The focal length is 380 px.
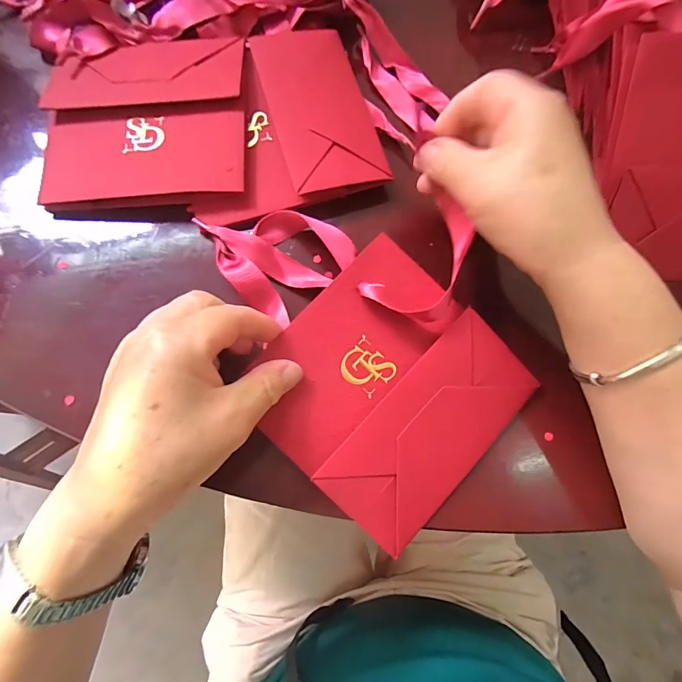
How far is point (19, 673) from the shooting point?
0.162m

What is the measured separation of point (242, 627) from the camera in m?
0.341

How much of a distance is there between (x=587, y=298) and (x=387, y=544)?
167 mm

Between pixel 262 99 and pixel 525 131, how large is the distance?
192 millimetres

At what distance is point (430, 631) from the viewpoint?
354 millimetres

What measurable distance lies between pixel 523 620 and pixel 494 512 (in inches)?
9.84

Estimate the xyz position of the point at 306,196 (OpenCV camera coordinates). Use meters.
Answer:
(-0.023, -0.097, 0.264)

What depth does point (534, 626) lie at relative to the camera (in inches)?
14.66

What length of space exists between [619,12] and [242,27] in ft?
0.869

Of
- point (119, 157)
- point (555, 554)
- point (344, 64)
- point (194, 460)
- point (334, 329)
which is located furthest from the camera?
point (555, 554)

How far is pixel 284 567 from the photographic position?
13.76 inches

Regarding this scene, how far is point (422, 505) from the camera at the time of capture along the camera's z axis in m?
0.215

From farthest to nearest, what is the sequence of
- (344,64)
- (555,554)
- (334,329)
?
(555,554) → (344,64) → (334,329)

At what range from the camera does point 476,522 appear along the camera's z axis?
8.62 inches

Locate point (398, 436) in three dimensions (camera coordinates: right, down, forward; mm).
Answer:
(33, 55, 213)

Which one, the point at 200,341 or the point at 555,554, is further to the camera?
the point at 555,554

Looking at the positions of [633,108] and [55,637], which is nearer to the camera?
[55,637]

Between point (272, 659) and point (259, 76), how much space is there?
48.6 cm

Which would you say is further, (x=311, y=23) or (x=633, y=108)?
(x=311, y=23)

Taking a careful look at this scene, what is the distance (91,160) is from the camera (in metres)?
0.271

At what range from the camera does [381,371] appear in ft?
0.750

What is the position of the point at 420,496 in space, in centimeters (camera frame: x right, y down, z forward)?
(4.6, 9.1, 21.4)

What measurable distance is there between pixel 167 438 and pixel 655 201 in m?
0.318
